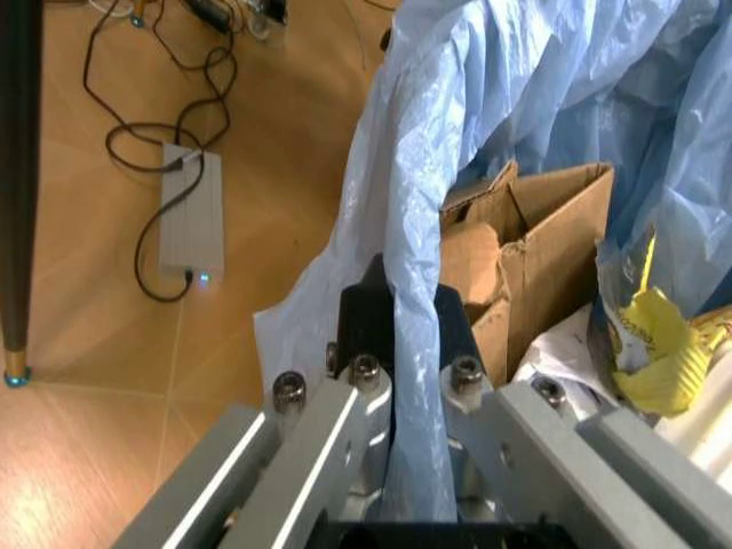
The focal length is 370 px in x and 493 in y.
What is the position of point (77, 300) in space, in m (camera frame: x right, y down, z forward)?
(-0.559, 0.032, 0.716)

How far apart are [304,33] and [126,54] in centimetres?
64.4

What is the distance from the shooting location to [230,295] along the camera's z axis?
88.5cm

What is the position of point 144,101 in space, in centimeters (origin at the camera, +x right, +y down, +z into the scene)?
(-56.2, -34.3, 94.4)

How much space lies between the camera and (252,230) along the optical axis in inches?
38.57

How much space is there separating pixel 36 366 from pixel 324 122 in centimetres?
93.2

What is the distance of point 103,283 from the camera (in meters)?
0.750

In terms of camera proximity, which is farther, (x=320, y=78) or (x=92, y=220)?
(x=320, y=78)

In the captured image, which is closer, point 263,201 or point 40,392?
point 40,392

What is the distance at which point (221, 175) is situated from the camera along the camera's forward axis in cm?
94.0

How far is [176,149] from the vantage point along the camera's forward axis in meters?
0.891

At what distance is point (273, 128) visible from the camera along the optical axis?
3.759 ft

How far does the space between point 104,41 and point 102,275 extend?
1.675 feet

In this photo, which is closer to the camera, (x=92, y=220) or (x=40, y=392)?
(x=40, y=392)

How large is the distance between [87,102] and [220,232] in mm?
388

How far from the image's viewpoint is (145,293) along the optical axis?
78.5 cm

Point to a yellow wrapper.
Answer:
(652, 343)

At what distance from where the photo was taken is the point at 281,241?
101.6 cm
